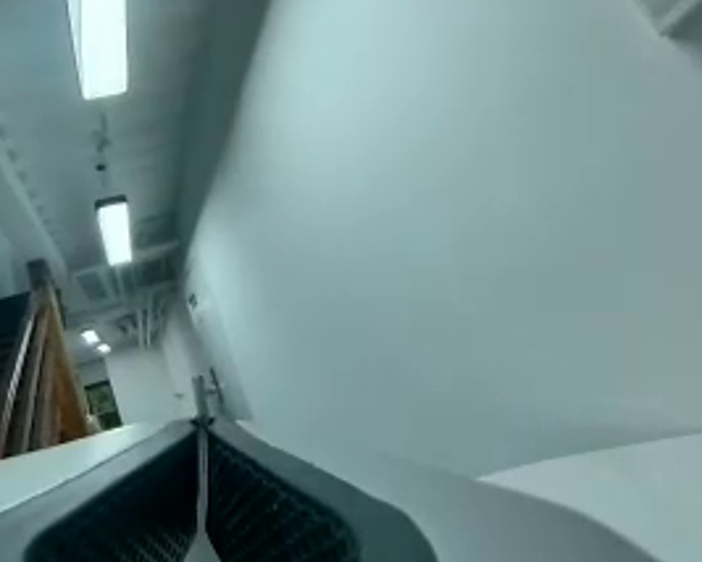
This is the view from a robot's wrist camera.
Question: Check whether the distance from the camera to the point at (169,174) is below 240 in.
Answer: Yes.

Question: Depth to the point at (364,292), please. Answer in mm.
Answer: 1300 mm.

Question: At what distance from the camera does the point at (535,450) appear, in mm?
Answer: 908 mm.

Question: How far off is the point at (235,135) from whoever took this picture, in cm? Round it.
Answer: 170 cm.

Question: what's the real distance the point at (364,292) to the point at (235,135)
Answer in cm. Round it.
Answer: 98 cm.

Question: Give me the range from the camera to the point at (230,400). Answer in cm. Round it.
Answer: 337 cm.

